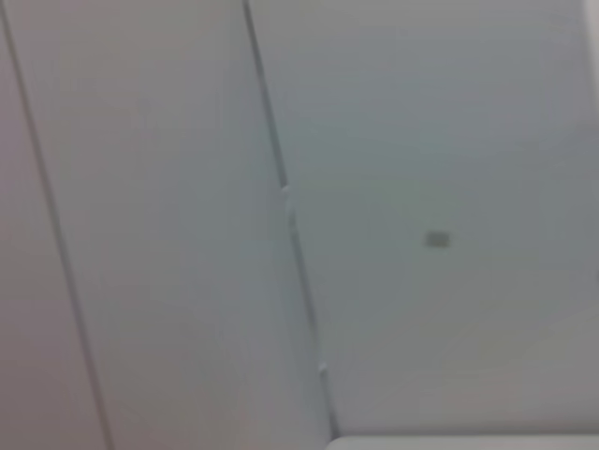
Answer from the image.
Of pixel (409, 231) and pixel (578, 98), the one nearer the lens is pixel (578, 98).
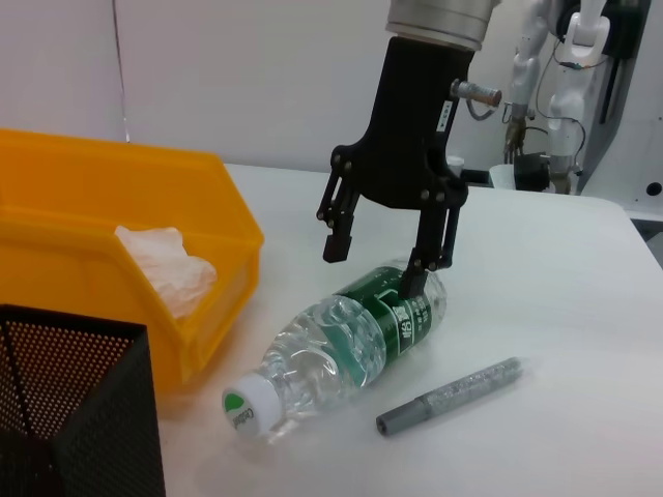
Of pixel (601, 289) and pixel (296, 230), the one nearer the lens is pixel (601, 289).
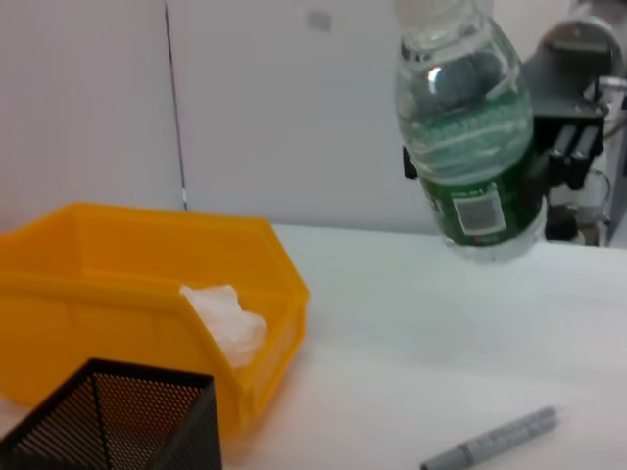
Of pixel (259, 394) and pixel (614, 205), the one nearer the lens is pixel (259, 394).
